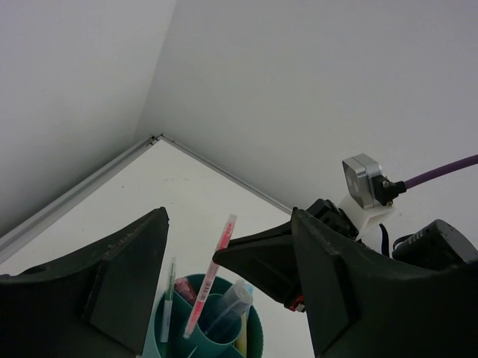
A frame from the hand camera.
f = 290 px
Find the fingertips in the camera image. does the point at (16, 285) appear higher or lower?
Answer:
Lower.
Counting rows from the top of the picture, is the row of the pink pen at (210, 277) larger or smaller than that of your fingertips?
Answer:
Larger.
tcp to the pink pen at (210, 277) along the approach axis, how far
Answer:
2.9 centimeters.
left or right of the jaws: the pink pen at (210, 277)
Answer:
Left.
